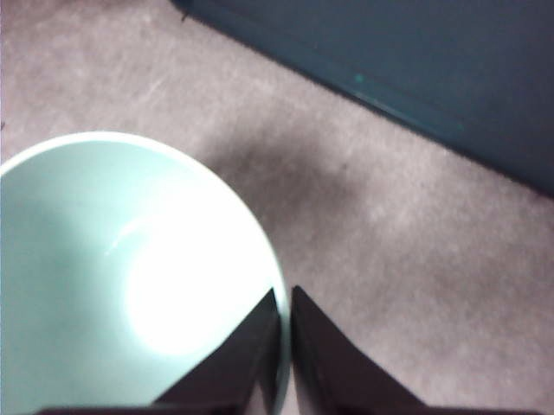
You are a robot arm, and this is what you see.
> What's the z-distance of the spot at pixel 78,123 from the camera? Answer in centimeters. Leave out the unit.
21.3
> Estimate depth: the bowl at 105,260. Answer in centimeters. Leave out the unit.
16.9
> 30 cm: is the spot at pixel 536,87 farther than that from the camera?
No
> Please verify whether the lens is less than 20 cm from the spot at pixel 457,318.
Yes
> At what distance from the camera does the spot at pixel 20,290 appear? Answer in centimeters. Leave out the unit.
14.9
